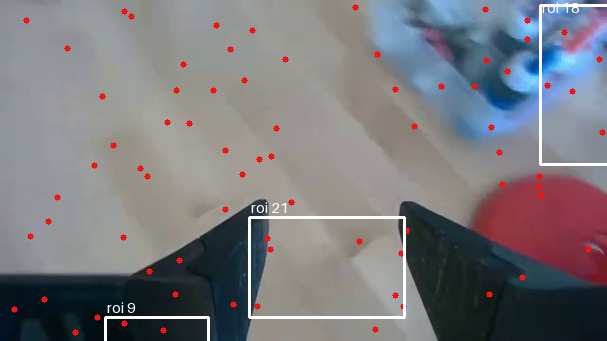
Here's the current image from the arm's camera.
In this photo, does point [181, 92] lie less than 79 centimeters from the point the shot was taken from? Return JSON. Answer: {"result": true}
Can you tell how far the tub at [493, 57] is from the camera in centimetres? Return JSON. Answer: {"result_cm": 24.9}
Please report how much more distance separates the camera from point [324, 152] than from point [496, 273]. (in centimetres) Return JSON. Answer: {"result_cm": 24.7}
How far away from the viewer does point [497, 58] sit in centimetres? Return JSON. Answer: {"result_cm": 24.6}
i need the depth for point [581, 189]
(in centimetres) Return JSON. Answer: {"result_cm": 27.5}
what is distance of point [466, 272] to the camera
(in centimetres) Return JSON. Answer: {"result_cm": 6.8}
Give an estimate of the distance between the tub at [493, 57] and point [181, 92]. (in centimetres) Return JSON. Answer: {"result_cm": 29.6}
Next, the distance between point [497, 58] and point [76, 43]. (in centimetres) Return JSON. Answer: {"result_cm": 42.8}
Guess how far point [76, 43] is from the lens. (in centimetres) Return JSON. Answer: {"result_cm": 34.1}
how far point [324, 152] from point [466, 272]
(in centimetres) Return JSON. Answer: {"result_cm": 24.3}
